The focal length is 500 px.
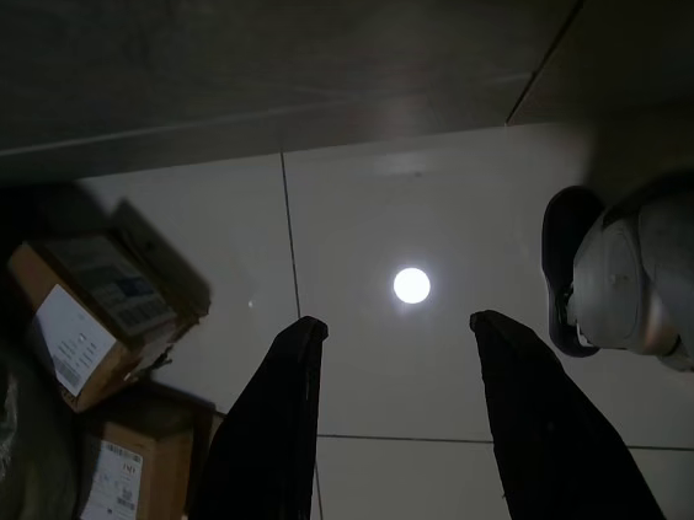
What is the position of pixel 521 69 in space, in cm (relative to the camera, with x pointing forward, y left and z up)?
(24.9, -8.7, 9.5)

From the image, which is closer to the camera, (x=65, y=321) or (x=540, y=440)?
(x=540, y=440)

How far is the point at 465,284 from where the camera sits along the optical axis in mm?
626

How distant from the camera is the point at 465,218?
612mm

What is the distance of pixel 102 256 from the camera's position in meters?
0.656

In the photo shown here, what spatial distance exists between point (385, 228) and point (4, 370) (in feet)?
1.529

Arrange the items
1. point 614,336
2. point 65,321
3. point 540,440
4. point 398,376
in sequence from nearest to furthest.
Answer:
point 540,440
point 614,336
point 65,321
point 398,376

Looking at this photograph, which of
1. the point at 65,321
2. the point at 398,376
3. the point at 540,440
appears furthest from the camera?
the point at 398,376

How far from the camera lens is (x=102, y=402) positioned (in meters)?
0.725

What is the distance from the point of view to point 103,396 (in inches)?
24.73

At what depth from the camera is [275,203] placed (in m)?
0.673

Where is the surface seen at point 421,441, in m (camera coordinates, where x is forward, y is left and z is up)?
(0.676, -0.101, -0.247)

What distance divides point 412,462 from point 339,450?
10.5 centimetres

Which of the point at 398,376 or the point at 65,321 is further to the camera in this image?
the point at 398,376

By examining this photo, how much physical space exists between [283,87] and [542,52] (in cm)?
14.3

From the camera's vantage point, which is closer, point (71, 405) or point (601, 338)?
point (601, 338)

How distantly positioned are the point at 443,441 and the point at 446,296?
0.657 feet

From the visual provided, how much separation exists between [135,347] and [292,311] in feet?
0.677

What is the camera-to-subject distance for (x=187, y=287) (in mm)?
736

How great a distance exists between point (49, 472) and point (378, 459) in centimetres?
41.9

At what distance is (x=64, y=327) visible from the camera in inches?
23.00

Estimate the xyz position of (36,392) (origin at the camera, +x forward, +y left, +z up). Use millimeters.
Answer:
(583, 362, -155)

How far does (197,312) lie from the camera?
2.369 feet
